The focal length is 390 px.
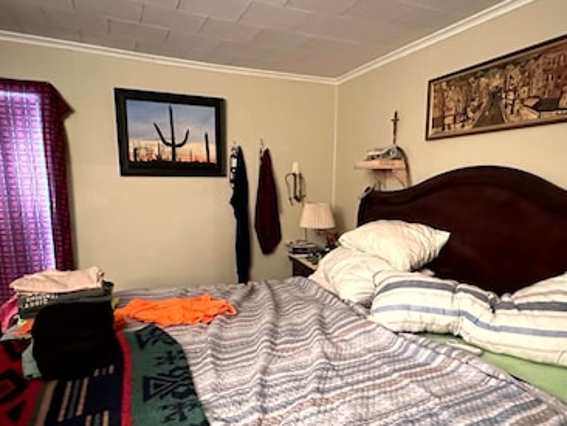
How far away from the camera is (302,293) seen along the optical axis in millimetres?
2390

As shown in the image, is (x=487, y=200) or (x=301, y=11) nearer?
(x=487, y=200)

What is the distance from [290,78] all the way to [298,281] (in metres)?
1.92

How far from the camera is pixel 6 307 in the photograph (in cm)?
221

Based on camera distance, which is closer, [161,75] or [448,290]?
[448,290]

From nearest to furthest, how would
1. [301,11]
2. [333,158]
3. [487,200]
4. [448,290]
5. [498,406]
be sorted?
[498,406] → [448,290] → [487,200] → [301,11] → [333,158]

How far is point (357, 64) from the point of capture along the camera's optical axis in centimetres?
328

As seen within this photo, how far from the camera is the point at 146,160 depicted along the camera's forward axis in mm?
3372

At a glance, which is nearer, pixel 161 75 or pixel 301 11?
pixel 301 11

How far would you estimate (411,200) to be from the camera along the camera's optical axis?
2523mm

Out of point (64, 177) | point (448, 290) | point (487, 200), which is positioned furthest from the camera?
point (64, 177)

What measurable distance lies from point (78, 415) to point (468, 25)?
2.60 meters

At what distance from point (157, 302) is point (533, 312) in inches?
70.7

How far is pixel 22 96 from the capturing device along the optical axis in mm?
3053

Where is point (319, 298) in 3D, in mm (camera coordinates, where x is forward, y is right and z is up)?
(2233, 228, -508)

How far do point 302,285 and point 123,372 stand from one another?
1.34 meters

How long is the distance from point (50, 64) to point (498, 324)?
3.32 meters

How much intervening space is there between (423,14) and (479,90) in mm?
530

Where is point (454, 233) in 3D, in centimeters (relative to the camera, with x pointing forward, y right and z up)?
(214, 99, -12)

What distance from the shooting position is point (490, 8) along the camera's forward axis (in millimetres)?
2109

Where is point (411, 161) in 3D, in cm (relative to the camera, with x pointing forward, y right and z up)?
(272, 92, 34)

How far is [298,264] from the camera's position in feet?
11.0

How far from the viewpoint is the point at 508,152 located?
1.98 m
